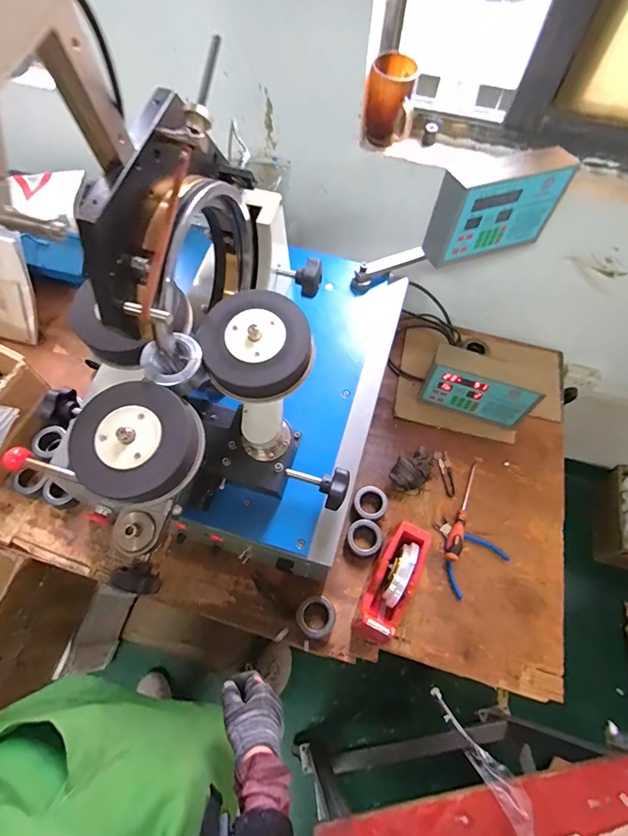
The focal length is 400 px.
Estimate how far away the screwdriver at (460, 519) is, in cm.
81.6
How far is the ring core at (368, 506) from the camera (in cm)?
81.3
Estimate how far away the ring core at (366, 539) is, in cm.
78.6
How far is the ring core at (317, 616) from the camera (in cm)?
71.5
